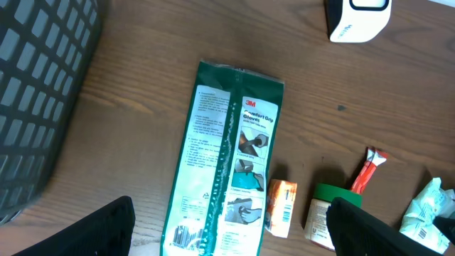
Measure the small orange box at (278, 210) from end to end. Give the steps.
Actual size ≈ 7.5 cm
Edge pixels: (274, 235), (284, 180)
Size in the image = √((284 − 274)² + (235 − 180)²) = 56 px
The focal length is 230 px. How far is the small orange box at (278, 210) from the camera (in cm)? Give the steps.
Depth = focal length × actual size ÷ size in the image = 230 × 7.5 ÷ 56 = 30.8 cm
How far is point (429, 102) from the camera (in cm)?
44.0
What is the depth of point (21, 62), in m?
0.211
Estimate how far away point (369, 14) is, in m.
0.377
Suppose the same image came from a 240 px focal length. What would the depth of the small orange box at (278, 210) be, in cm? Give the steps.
Depth = focal length × actual size ÷ size in the image = 240 × 7.5 ÷ 56 = 32.1 cm
